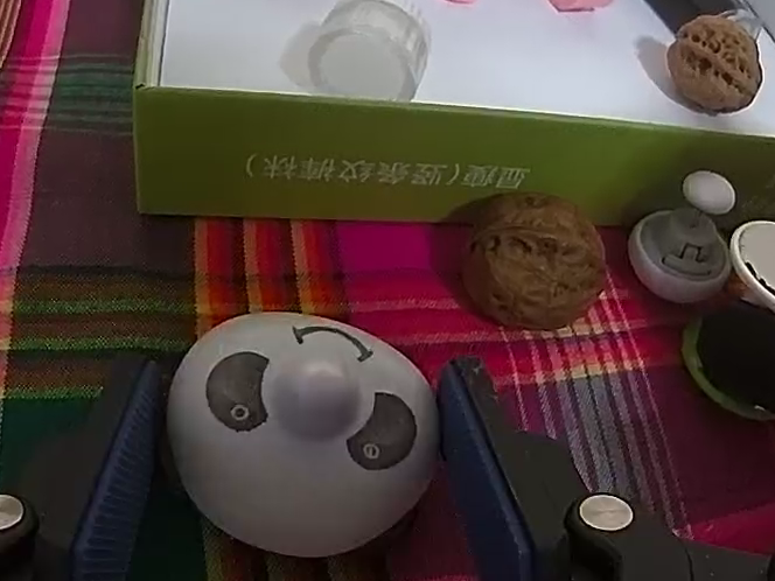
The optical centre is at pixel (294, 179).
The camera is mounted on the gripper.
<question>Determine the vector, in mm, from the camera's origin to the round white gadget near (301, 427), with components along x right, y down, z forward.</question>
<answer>(1, 36, 104)</answer>
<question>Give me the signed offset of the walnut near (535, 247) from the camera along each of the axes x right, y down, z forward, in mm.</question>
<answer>(45, 11, 132)</answer>
